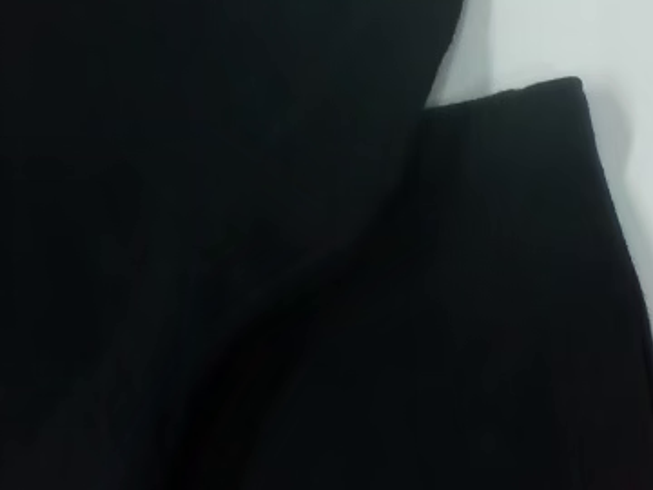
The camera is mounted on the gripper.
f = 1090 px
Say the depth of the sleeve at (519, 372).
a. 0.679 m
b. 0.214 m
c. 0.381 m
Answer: b
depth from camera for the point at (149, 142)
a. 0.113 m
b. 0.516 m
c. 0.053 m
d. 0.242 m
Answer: d
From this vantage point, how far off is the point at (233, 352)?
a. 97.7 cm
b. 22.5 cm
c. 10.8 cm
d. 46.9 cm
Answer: b
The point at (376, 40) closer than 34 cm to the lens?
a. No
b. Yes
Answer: b
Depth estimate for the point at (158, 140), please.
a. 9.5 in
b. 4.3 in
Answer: a
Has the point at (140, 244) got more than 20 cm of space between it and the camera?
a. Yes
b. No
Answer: a
